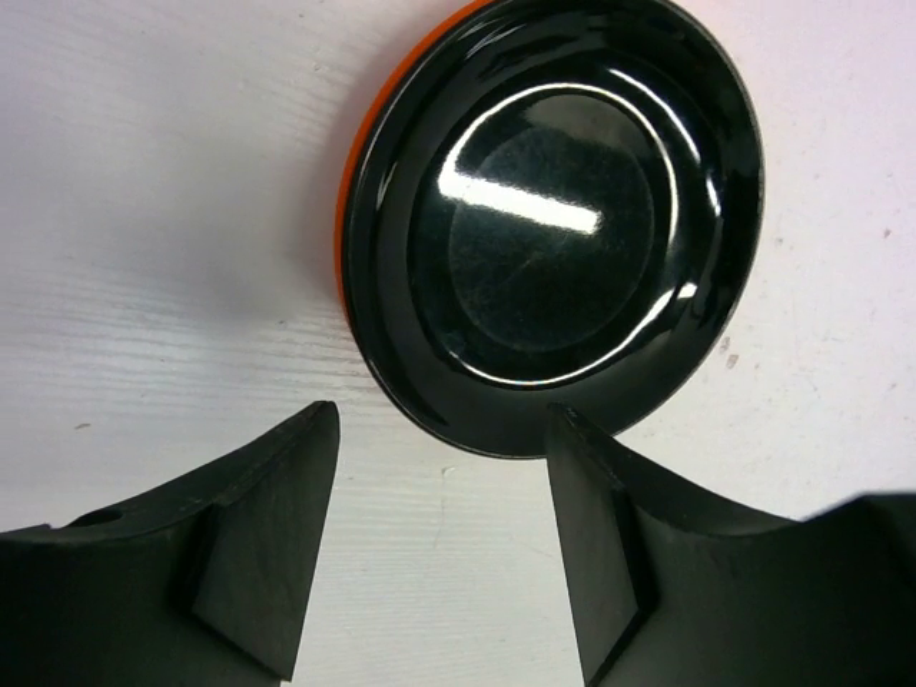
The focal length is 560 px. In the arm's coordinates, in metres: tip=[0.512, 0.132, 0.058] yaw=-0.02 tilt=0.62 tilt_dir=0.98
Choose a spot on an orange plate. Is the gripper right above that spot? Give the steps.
Orange plate: pixel (352, 161)
Spot straight below the gripper: (405, 365)
Gap right in the picture ≈ -0.011 m
Gap up in the picture ≈ 0.062 m
Picture right, in the arm's axes = (cos(yaw), sin(yaw)) = (cos(-0.02), sin(-0.02)) = (1.000, -0.020)
Picture up, in the arm's axes = (-sin(yaw), cos(yaw)) = (0.020, 1.000)
Move = gap right × picture right + gap up × picture up = -0.011 × (1.000, -0.020) + 0.062 × (0.020, 1.000) = (-0.010, 0.062) m
Target = tip + move = (0.512, 0.132) + (-0.010, 0.062) = (0.502, 0.194) m
Distance to move = √((-0.010)² + 0.062²) = 0.063 m
Lined up (within 0.02 m)? 0.063 ≥ 0.02, so no
